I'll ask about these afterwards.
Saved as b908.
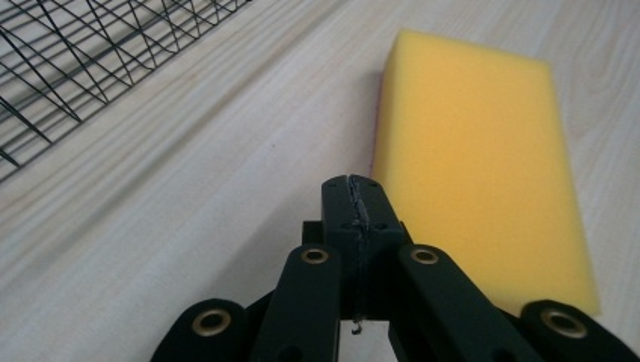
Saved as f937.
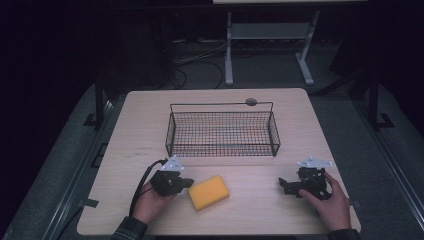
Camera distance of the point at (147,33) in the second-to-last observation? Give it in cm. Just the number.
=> 16.2
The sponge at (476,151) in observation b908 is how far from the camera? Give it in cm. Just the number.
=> 12.5
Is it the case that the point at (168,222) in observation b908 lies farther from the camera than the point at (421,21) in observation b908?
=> no
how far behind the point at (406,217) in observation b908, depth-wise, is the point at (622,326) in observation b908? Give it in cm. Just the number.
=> 3.8
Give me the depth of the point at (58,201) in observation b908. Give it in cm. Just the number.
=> 12.3
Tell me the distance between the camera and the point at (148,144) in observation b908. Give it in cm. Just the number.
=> 13.8
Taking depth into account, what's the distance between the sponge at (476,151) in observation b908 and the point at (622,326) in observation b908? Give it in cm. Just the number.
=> 9.5
